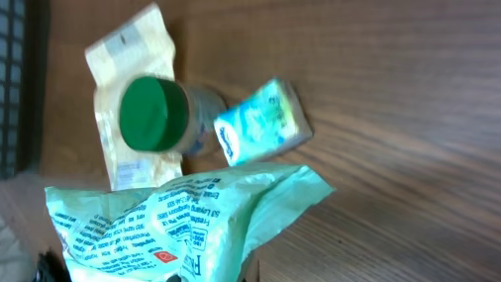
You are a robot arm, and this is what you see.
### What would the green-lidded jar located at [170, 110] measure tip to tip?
About 8.5 cm

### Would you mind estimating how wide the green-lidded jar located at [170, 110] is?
About 5.8 cm

